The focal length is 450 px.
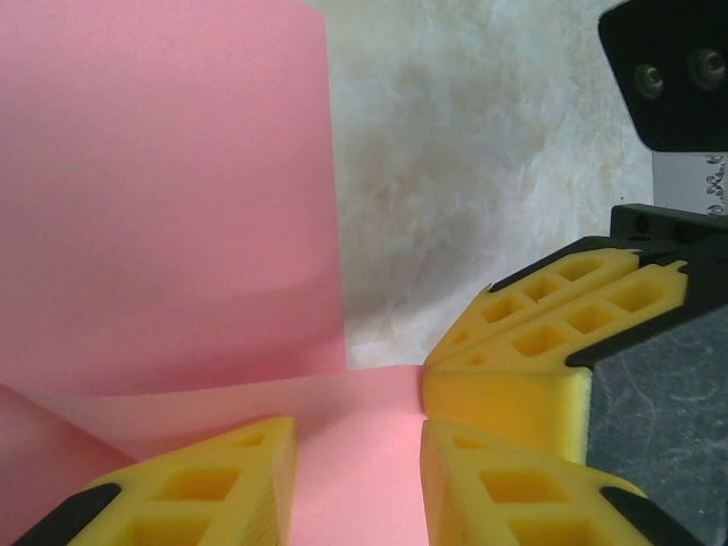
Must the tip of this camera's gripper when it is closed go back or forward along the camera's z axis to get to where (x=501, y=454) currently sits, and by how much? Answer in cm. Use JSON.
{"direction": "back", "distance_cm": 2.0}

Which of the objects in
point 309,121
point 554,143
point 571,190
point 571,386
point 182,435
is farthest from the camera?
point 571,190

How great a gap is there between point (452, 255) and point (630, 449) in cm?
11.6

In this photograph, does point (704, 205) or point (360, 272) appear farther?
point (704, 205)

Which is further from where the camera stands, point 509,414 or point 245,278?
point 245,278

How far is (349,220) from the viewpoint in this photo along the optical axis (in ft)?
0.476

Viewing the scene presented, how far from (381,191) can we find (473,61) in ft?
0.298

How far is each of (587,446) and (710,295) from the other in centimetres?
3.6

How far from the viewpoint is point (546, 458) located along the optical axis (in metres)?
0.072

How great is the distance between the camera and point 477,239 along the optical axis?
20.4 cm

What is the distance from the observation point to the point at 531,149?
0.807ft

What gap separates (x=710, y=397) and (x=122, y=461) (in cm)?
11.8

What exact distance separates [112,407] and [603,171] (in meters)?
0.362

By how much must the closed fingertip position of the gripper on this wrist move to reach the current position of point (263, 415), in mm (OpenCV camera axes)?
(-26, 4, 28)

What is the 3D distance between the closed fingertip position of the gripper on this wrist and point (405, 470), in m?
0.087

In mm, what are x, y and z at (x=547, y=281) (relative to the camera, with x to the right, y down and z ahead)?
(51, 1, 120)

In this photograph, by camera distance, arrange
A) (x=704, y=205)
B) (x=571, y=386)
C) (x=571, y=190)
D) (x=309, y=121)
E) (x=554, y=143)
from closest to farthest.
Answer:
(x=571, y=386), (x=309, y=121), (x=554, y=143), (x=571, y=190), (x=704, y=205)

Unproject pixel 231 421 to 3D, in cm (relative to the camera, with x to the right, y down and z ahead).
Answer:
(-3.2, 3.7, 11.5)

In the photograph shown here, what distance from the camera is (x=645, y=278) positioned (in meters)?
0.097

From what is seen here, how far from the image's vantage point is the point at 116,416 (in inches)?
3.72

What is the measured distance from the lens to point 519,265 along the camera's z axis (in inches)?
9.30

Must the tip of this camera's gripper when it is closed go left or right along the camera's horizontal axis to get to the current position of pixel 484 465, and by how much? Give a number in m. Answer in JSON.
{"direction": "right", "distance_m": 0.019}

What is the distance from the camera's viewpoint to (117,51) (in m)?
0.094

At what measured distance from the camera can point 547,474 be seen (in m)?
0.068

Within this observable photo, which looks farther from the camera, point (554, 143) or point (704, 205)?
point (704, 205)

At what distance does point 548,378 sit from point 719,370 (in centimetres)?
3.0

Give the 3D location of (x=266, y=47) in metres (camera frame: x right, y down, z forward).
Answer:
(-0.025, -0.063, 0.121)
